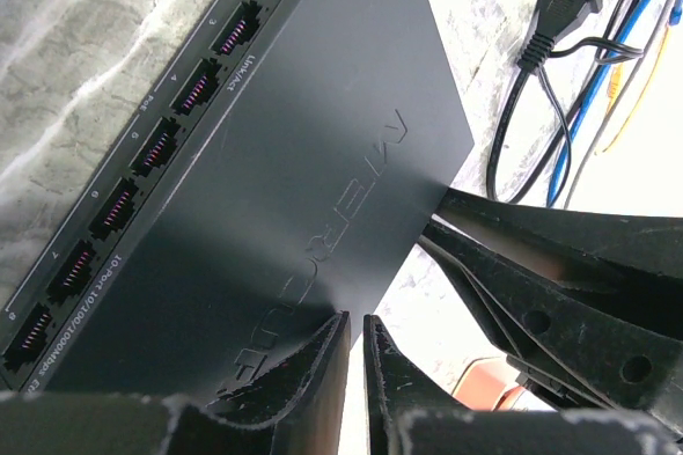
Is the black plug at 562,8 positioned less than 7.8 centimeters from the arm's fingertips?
No
